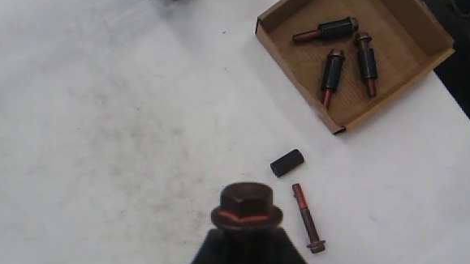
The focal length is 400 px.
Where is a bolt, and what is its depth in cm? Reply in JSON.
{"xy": [317, 245], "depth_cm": 41.5}
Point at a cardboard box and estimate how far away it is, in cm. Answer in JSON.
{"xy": [411, 43], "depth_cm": 46.7}
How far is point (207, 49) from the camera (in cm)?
45.4
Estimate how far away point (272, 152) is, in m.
0.440
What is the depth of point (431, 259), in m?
0.432
